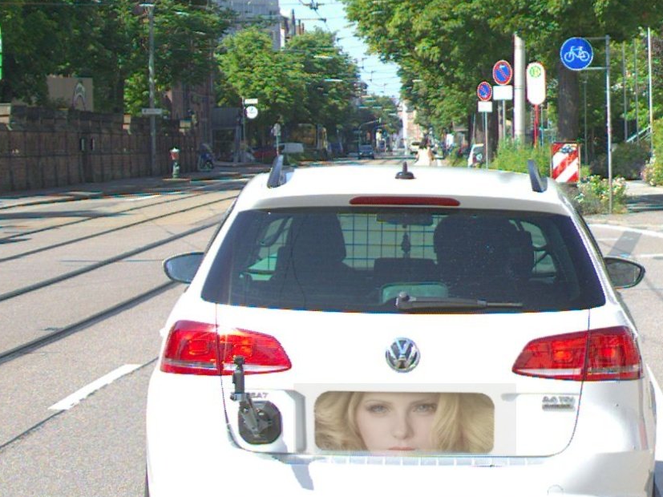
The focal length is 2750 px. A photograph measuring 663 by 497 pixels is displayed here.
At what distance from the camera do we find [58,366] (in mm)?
18573

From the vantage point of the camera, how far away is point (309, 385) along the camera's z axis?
8.26 metres

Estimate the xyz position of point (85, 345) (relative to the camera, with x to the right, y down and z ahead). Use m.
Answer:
(-1.76, 0.69, 19.72)

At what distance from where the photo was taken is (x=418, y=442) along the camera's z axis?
8.25 metres

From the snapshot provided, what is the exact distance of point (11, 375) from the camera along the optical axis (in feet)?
57.6

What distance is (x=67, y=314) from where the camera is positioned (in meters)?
24.1

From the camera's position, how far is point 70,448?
13506 mm

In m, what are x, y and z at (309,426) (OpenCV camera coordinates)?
(-0.07, 0.53, 8.27)

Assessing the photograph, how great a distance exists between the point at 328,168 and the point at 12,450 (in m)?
4.26

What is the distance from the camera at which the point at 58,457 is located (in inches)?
526

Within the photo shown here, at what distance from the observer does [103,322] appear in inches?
884

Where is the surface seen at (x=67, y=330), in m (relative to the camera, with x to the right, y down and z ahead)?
(-2.07, 0.64, 21.69)

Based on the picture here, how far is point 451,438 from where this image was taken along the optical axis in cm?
833
